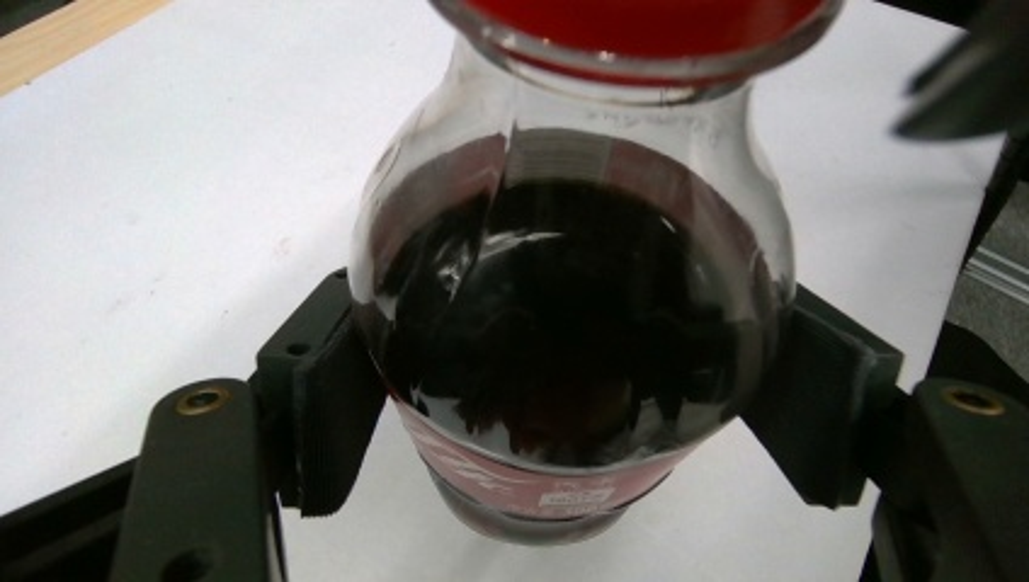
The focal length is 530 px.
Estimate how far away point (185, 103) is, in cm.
31.0
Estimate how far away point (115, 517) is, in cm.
6.4
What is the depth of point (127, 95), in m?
0.312
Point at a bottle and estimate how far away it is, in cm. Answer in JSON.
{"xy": [573, 258], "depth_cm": 6.2}
